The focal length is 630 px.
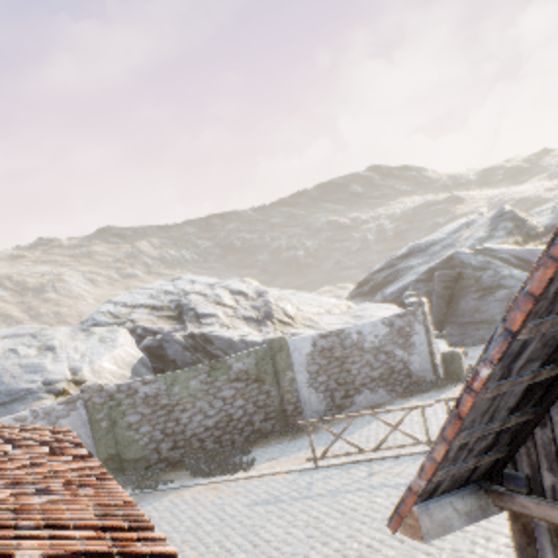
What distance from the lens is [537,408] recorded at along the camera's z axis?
3794 mm

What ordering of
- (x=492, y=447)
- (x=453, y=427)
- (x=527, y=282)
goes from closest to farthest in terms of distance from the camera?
(x=527, y=282), (x=453, y=427), (x=492, y=447)

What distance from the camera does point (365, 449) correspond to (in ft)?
52.3

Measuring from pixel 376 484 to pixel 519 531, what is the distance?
32.3 feet

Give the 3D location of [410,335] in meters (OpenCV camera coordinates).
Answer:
(4.71, 2.26, 23.34)

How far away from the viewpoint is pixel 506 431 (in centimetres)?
387

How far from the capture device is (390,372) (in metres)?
22.8

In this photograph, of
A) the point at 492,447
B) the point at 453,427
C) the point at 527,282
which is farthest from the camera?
the point at 492,447

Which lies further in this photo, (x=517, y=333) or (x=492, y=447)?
(x=492, y=447)

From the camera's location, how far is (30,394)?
1878cm

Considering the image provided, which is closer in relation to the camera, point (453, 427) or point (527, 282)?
point (527, 282)

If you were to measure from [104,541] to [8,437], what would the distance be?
557 cm

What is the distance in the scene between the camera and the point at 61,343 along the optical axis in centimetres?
2221

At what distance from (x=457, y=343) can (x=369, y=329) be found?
10530mm

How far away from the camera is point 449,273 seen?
33271mm

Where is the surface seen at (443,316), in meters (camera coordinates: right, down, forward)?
(8.39, 2.21, 33.36)

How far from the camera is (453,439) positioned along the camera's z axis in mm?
3581

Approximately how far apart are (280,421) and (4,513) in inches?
655

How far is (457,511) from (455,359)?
1982 centimetres

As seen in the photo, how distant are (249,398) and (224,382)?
41.1 inches

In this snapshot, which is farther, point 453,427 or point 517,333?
point 453,427

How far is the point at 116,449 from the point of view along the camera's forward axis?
60.4 ft

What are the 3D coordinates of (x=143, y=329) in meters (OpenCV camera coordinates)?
(-5.94, 2.36, 26.78)
